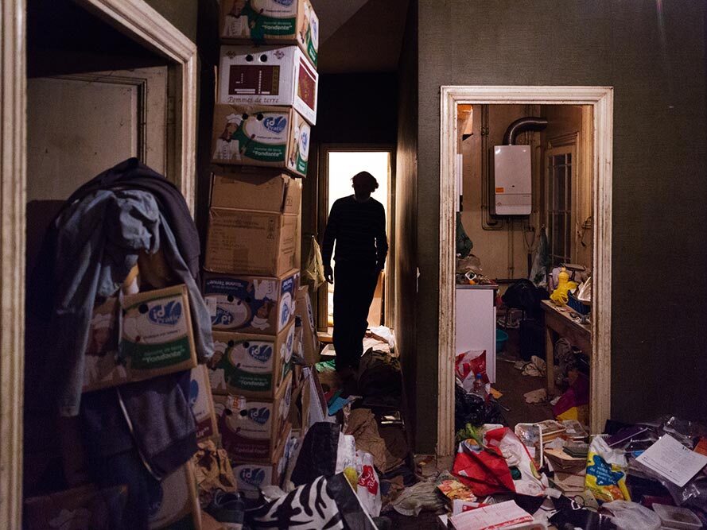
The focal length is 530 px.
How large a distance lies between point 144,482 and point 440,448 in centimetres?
180

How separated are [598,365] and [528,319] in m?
2.49

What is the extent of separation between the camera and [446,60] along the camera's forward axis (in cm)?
287

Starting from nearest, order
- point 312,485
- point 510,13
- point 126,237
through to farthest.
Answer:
point 126,237, point 312,485, point 510,13

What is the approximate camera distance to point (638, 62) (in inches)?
114

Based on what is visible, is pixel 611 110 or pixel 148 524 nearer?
pixel 148 524

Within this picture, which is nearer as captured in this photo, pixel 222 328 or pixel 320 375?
pixel 222 328

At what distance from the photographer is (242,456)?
7.67ft

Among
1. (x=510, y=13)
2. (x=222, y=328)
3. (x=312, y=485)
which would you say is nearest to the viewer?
(x=312, y=485)

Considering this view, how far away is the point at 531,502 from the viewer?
103 inches

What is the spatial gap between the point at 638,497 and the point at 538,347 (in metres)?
2.62

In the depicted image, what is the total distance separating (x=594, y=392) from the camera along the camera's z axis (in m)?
2.97

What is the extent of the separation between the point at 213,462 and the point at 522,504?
60.7 inches

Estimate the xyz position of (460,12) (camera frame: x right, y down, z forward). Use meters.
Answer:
(0.57, -1.35, 2.86)

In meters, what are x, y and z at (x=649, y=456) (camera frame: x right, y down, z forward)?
(1.46, 0.95, 2.66)

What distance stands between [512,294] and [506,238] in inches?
41.3

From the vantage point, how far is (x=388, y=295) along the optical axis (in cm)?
610

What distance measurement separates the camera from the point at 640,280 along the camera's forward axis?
9.67 feet

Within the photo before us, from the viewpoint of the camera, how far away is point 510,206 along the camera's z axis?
6.14 meters

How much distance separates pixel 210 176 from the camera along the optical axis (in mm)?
2561

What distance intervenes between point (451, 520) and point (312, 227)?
3654 mm

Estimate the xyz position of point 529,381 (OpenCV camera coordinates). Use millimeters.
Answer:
(1527, 1016, 4651)

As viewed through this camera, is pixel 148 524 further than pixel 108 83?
No
